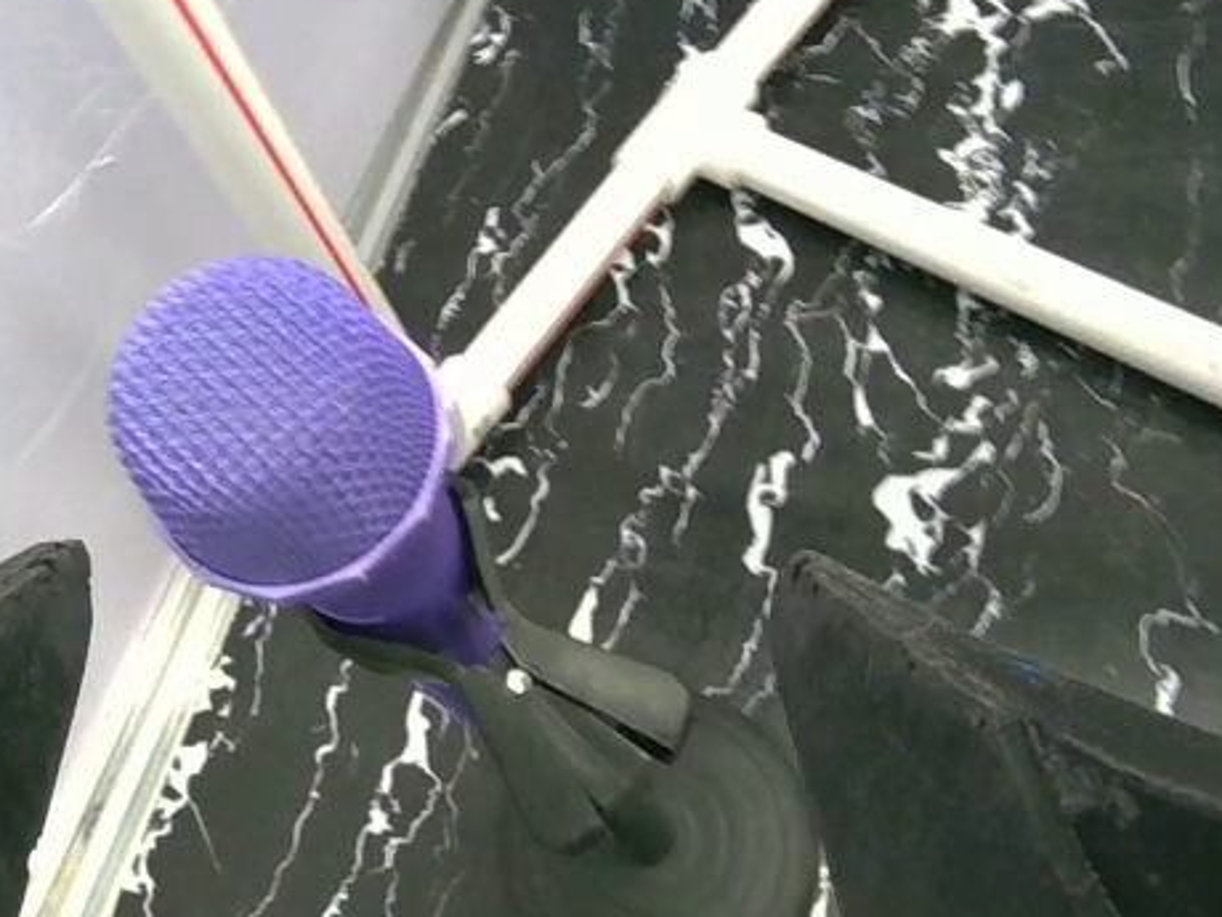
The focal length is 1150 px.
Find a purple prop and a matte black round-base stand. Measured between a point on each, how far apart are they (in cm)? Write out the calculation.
Purple prop: at (272, 400), depth: about 15.4 cm
Matte black round-base stand: at (665, 854), depth: about 38.6 cm
Difference in the image plane: about 17.5 cm
Depth difference = 38.6 - 15.4 = 23.2 cm
Straight-line distance = sqrt(difference in the image plane^2 + depth difference^2) = sqrt(17.5^2 + 23.2^2) = 29.1 cm
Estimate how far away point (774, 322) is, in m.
0.486
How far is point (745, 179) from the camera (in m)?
0.507
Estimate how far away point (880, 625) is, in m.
0.116
